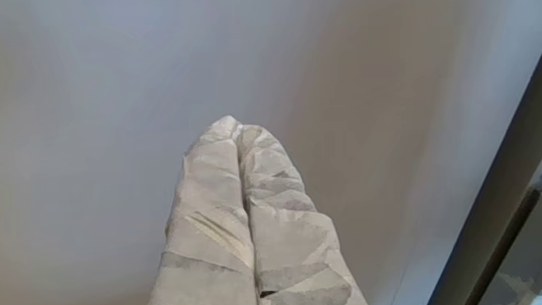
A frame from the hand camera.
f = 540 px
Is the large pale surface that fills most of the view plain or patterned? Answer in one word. Plain
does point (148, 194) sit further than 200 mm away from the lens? Yes.
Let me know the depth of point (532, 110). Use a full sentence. The distance from the camera to point (532, 110) is 564 mm.
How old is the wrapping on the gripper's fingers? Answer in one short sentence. I can't tell its age from the photo.
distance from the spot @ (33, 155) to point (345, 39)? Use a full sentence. The real-world distance between the spot @ (33, 155) and point (345, 39) is approximately 207 mm.
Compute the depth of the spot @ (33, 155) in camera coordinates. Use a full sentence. From where the picture was taken, the spot @ (33, 155) is about 305 mm away.
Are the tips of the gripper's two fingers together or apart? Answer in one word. Together
